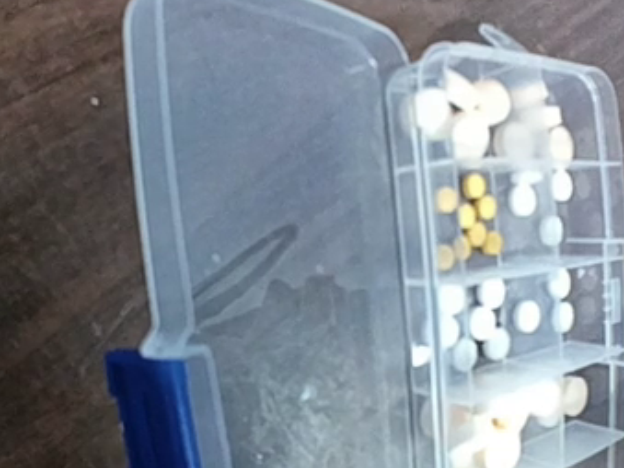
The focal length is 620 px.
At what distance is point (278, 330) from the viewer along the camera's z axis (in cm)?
11.9

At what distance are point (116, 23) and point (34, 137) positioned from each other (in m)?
0.027

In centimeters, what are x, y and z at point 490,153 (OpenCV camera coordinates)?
(4.3, -2.0, 14.5)

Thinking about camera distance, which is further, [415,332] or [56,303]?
[415,332]

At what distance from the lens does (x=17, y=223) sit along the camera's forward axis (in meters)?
0.099

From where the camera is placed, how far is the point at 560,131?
0.157 metres

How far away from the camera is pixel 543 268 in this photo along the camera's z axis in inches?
6.09

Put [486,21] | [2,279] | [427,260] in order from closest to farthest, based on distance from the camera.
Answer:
[2,279] < [427,260] < [486,21]

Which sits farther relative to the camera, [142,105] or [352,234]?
[352,234]

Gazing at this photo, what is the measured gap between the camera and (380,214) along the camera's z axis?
130mm

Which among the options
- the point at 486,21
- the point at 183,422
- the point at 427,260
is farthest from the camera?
the point at 486,21

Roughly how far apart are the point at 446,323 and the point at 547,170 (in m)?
0.053

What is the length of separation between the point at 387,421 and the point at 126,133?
82mm

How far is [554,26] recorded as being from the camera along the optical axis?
0.170 metres

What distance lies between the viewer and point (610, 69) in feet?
0.604

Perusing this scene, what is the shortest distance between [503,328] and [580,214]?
0.041 meters

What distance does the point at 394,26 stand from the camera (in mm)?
141

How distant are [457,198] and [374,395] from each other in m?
0.050

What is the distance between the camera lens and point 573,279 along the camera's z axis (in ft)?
0.538

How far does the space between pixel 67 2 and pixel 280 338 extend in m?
0.076

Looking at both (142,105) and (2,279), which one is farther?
(2,279)

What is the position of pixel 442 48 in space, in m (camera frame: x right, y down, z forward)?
(0.028, -0.041, 0.130)

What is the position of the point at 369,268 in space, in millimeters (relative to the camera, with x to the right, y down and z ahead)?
(12, 7, 130)
